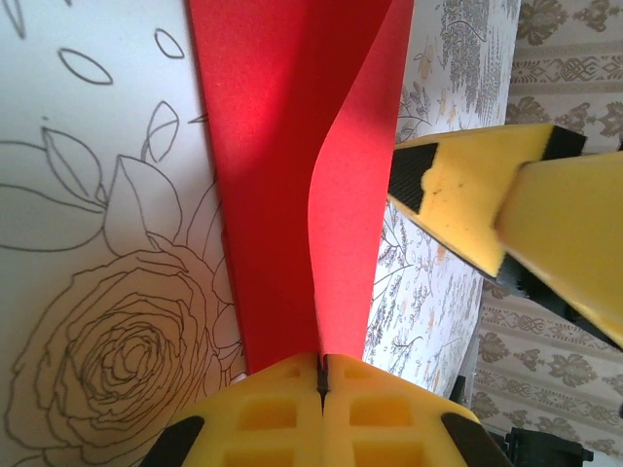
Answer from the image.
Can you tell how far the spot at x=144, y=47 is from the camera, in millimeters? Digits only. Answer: 60
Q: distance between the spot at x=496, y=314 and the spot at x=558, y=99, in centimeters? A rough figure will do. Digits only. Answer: 38
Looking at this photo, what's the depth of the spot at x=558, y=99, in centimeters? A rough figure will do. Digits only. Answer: 57
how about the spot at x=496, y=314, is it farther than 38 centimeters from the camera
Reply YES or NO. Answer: YES.
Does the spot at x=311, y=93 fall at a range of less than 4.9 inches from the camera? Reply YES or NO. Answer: YES.
